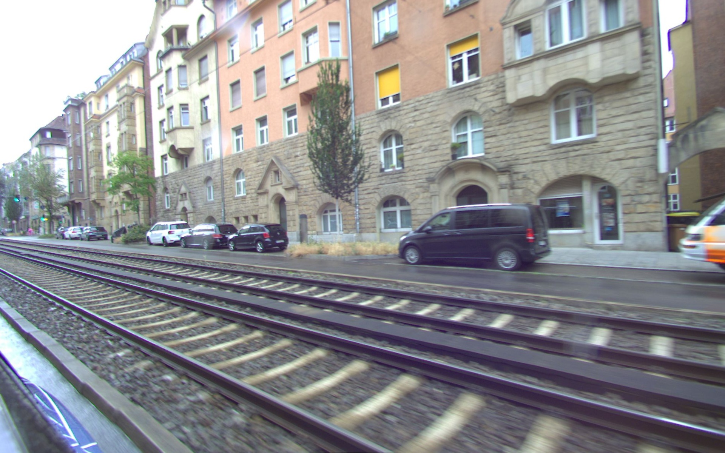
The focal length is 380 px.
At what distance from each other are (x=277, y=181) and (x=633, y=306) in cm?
2020

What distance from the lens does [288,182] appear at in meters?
24.2

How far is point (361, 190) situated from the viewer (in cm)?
2039

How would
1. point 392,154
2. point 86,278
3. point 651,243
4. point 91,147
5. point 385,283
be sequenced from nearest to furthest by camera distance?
point 385,283 < point 86,278 < point 651,243 < point 392,154 < point 91,147

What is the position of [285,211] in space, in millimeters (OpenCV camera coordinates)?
(-5007, -934, 26332)

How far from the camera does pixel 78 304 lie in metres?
7.73

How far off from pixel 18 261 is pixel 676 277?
26269mm

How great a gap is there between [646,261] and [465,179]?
7308 millimetres

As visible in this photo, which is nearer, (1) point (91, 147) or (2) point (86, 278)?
(2) point (86, 278)

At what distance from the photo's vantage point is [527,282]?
344 inches

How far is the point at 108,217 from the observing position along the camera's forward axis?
47842 mm

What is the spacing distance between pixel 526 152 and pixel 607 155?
2722 mm

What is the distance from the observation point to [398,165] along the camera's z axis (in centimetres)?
1954

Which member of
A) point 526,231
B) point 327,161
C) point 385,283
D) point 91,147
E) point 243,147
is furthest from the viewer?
point 91,147

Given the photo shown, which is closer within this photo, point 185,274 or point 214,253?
point 185,274

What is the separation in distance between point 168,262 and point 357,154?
889 centimetres

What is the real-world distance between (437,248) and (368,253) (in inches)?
142

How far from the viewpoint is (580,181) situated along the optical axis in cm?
1404

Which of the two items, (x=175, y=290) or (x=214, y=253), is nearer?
(x=175, y=290)

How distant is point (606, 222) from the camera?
13654mm

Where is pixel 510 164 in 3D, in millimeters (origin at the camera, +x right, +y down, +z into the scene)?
(6192, -2409, 15215)

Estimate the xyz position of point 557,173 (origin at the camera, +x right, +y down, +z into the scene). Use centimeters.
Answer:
(751, -188, 1407)

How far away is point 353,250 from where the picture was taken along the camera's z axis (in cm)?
1497
